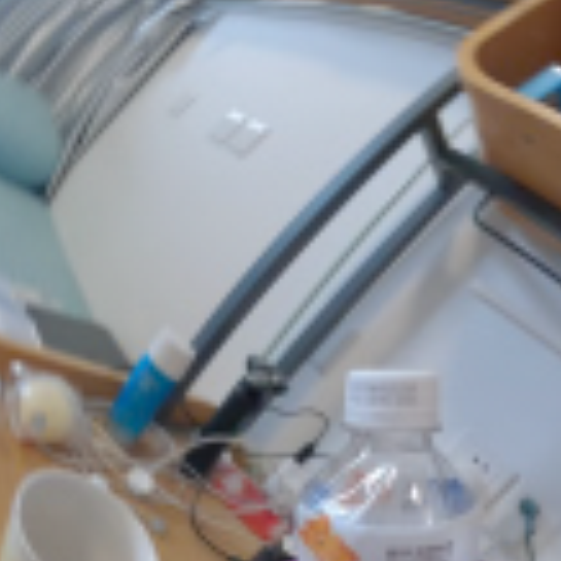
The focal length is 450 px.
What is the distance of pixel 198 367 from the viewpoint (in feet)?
1.989

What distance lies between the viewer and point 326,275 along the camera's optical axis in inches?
33.70

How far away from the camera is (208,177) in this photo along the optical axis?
1207mm

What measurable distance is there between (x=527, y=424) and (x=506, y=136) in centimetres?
43.2

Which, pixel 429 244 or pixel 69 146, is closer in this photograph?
pixel 429 244

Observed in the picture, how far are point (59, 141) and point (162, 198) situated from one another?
0.903m

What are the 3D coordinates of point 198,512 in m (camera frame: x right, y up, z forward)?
(-0.117, -0.281, 0.509)

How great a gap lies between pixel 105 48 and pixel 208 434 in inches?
82.86

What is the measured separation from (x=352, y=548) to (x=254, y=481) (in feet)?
2.063

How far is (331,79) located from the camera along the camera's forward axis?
3.772ft

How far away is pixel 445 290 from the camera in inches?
28.95

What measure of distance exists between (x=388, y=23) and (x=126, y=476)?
1310 mm

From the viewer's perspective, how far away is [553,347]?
1.674 ft

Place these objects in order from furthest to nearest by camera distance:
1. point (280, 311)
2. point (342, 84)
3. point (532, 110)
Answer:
point (342, 84) > point (280, 311) > point (532, 110)

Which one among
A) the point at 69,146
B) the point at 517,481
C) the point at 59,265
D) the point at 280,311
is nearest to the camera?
the point at 517,481

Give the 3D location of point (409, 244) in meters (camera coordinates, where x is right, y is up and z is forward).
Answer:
(0.228, 0.070, 0.793)

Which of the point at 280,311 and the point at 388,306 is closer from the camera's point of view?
the point at 388,306

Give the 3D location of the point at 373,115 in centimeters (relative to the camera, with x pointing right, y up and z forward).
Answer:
(19.9, 40.4, 102.0)

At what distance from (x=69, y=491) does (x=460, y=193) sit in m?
0.777

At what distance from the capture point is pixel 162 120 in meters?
1.495

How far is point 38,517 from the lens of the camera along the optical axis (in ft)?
0.778

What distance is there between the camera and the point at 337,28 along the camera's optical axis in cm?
126.5

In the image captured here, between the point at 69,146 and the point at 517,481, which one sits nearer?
the point at 517,481
